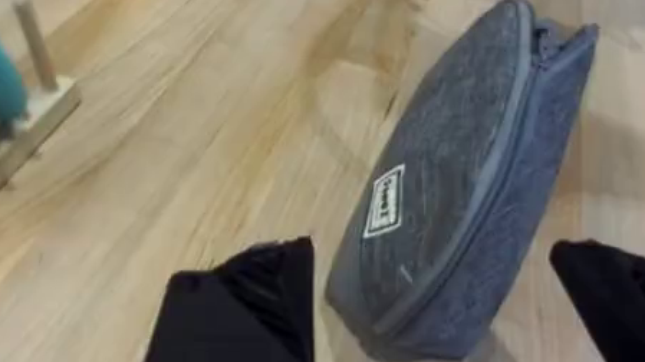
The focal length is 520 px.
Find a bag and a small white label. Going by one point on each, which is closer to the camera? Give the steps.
Bag: at (453, 204), depth ≈ 20.8 cm
Small white label: at (382, 221), depth ≈ 23.8 cm
Depths: 20.8 < 23.8
Closer to the camera: bag
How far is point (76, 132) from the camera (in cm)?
29.9
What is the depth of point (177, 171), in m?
0.294
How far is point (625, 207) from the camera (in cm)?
33.8
